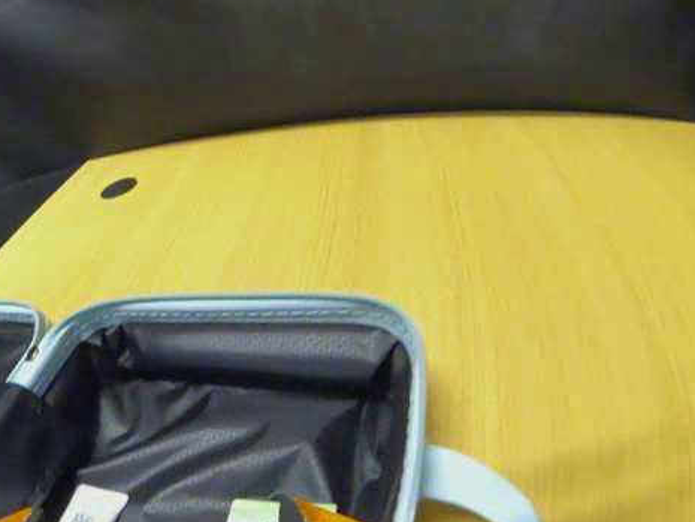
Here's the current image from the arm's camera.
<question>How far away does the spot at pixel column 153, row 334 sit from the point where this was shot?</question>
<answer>11.2 inches</answer>
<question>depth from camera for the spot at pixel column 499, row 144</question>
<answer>22.9 inches</answer>
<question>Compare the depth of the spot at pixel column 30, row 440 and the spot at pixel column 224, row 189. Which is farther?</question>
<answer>The spot at pixel column 224, row 189</answer>
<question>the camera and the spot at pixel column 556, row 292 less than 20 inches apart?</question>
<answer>Yes</answer>
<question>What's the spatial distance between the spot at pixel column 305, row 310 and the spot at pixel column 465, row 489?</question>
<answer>5.4 inches</answer>
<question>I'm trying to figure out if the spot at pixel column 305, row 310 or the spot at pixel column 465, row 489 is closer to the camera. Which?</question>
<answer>The spot at pixel column 465, row 489</answer>
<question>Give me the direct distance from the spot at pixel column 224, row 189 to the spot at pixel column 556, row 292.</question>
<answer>15.0 inches</answer>
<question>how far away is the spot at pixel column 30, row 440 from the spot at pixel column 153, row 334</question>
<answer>4.4 inches</answer>
